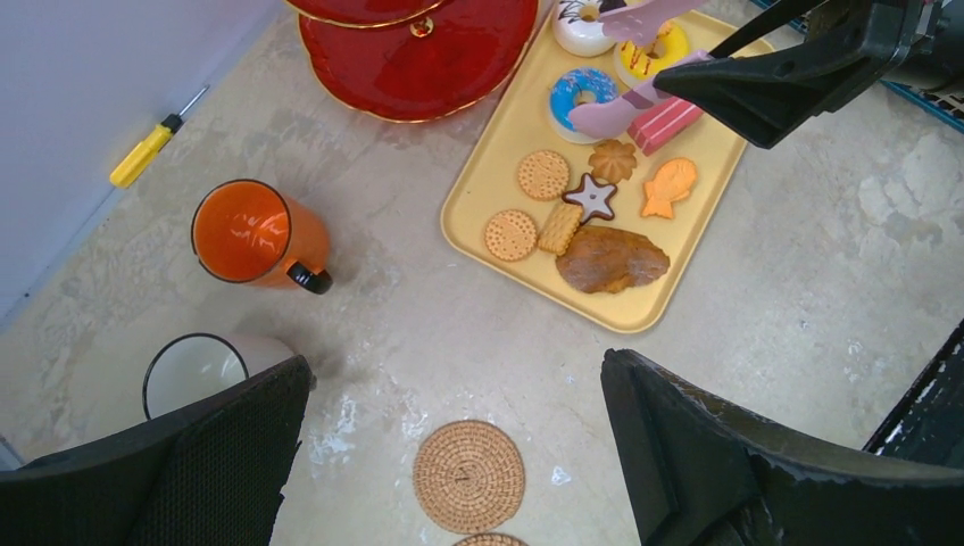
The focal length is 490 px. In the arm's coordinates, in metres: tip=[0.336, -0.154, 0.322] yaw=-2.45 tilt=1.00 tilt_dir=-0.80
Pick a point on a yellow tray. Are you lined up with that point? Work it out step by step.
Yellow tray: at (628, 312)
Where the gripper would land, going straight down: (518, 361)
Gap right in the image ≈ 0.099 m
Gap up in the image ≈ 0.044 m
Image right, in the arm's axes = (cos(yaw), sin(yaw)) = (cos(-2.45), sin(-2.45)) = (-0.770, -0.638)
Image up, in the arm's axes = (-sin(yaw), cos(yaw)) = (0.638, -0.770)
Move = gap right × image right + gap up × image up = 0.099 × (-0.770, -0.638) + 0.044 × (0.638, -0.770) = (-0.048, -0.097) m
Target = tip + move = (0.336, -0.154) + (-0.048, -0.097) = (0.288, -0.251) m
Distance to move = √((-0.048)² + (-0.097)²) = 0.108 m
Lined up (within 0.02 m)? 0.108 ≥ 0.02, so no
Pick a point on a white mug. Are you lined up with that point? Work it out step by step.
White mug: at (202, 363)
Where the gripper would land, going straight down: (518, 361)
Gap right in the image ≈ -0.260 m
Gap up in the image ≈ -0.005 m
Image right, in the arm's axes = (cos(yaw), sin(yaw)) = (cos(-2.45), sin(-2.45)) = (-0.770, -0.638)
Image up, in the arm's axes = (-sin(yaw), cos(yaw)) = (0.638, -0.770)
Move = gap right × image right + gap up × image up = -0.260 × (-0.770, -0.638) + (-0.005) × (0.638, -0.770) = (0.197, 0.170) m
Target = tip + move = (0.336, -0.154) + (0.197, 0.170) = (0.533, 0.016) m
Distance to move = √(0.197² + 0.170²) = 0.260 m
Lined up (within 0.02 m)? 0.260 ≥ 0.02, so no
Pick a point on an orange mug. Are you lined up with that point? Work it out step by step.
Orange mug: at (259, 236)
Where the gripper would land, going straight down: (518, 361)
Gap right in the image ≈ -0.249 m
Gap up in the image ≈ 0.116 m
Image right, in the arm's axes = (cos(yaw), sin(yaw)) = (cos(-2.45), sin(-2.45)) = (-0.770, -0.638)
Image up, in the arm's axes = (-sin(yaw), cos(yaw)) = (0.638, -0.770)
Move = gap right × image right + gap up × image up = -0.249 × (-0.770, -0.638) + 0.116 × (0.638, -0.770) = (0.266, 0.070) m
Target = tip + move = (0.336, -0.154) + (0.266, 0.070) = (0.602, -0.084) m
Distance to move = √(0.266² + 0.070²) = 0.275 m
Lined up (within 0.02 m)? 0.275 ≥ 0.02, so no
